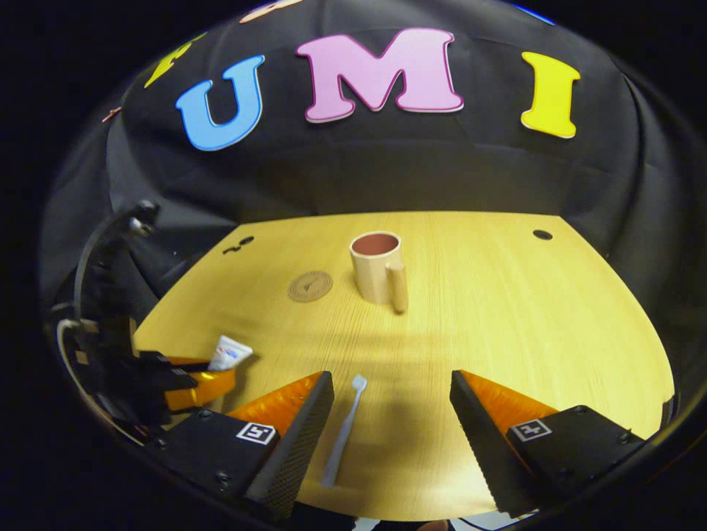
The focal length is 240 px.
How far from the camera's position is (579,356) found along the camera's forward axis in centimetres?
17.9

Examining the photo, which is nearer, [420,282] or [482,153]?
[420,282]

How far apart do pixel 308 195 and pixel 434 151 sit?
0.37 metres

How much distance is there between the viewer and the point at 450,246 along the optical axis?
0.46 meters

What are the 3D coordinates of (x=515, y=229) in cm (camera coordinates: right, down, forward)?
(38.5, -10.3, 47.0)

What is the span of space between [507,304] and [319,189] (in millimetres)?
561

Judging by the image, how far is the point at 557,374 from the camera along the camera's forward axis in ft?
0.58

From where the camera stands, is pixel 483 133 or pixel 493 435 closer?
pixel 493 435

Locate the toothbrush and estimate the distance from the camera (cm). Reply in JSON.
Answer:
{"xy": [341, 441], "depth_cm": 18.6}

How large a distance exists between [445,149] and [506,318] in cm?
43.9

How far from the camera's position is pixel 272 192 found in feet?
2.20

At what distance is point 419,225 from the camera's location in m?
0.57

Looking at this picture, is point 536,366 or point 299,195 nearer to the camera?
point 536,366

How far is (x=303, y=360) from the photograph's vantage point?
302 millimetres

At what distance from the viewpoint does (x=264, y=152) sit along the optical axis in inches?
21.68

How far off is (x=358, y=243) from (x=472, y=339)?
235 millimetres

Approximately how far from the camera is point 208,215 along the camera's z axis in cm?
76.7

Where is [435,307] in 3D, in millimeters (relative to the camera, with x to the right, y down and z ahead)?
(121, 72, 332)
